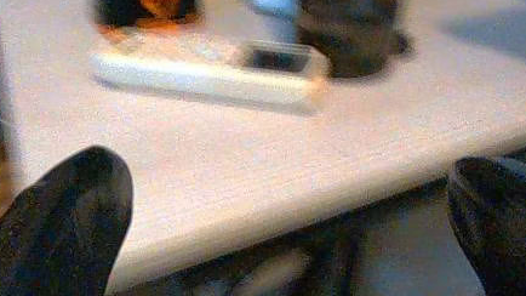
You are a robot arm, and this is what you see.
Input: distance from camera to the white remote at [266, 73]? [m]
Output: Approximately 0.360 meters.
Input: Estimate the physical length of the white remote at [266, 73] from the picture. [m]
Output: Approximately 0.185 meters.
